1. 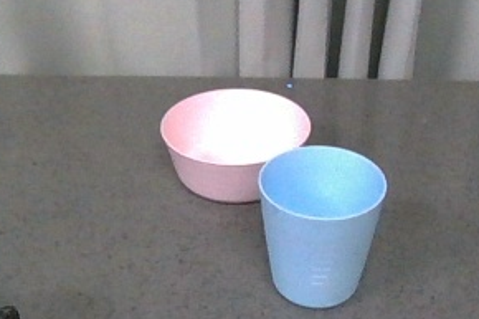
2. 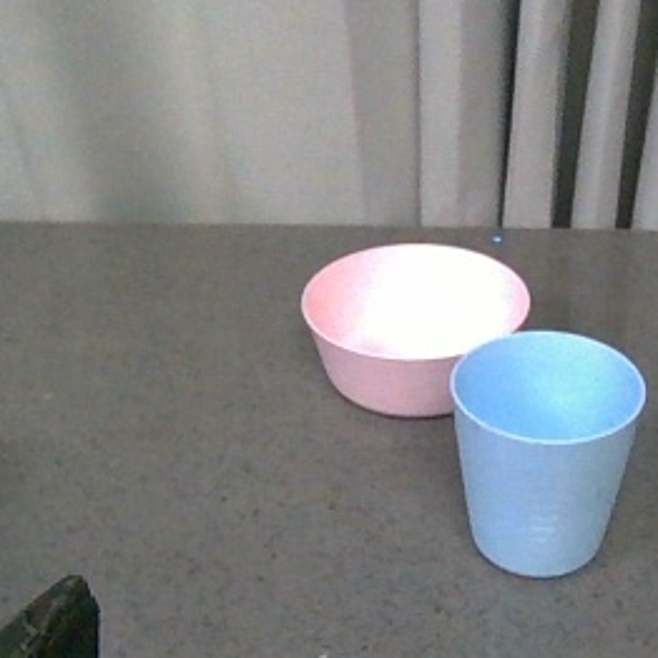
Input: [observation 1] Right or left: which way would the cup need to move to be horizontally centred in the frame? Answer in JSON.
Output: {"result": "left"}
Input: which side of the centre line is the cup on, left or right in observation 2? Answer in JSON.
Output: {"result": "right"}
